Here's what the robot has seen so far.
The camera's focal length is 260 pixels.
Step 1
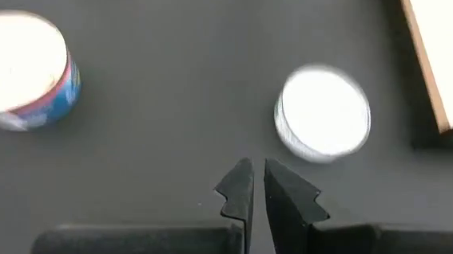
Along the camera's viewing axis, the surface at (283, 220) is 3 in out.
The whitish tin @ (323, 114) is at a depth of 9 in.
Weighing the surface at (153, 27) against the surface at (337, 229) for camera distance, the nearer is the surface at (337, 229).
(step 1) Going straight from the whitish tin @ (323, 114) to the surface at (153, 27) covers 8 in.
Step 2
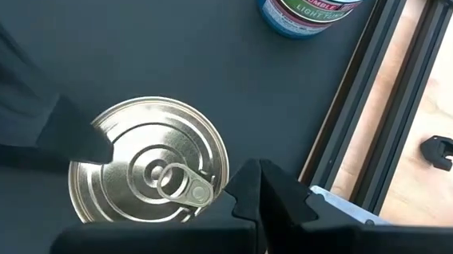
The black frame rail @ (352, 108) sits 9 in from the camera.
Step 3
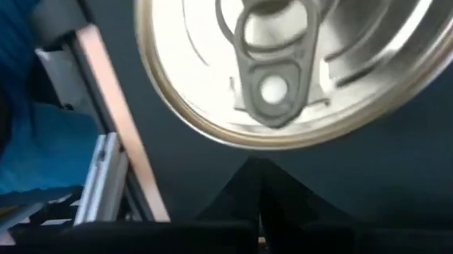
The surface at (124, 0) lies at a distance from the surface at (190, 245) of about 7 in.
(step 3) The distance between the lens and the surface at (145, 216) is 9 in.
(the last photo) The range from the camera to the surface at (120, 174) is 8 in.
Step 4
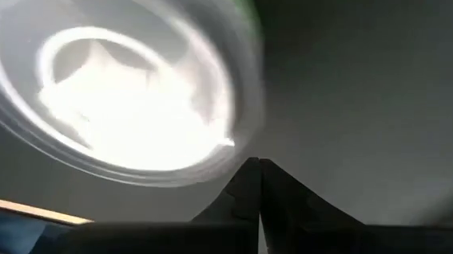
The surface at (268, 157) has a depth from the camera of 6 in.
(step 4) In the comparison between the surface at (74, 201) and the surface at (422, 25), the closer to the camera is the surface at (422, 25).
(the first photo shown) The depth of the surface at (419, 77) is 12 in.
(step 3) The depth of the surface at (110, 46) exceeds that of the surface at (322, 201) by 4 in.
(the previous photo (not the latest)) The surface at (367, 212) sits 6 in from the camera.
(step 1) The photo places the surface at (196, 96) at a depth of 10 in.
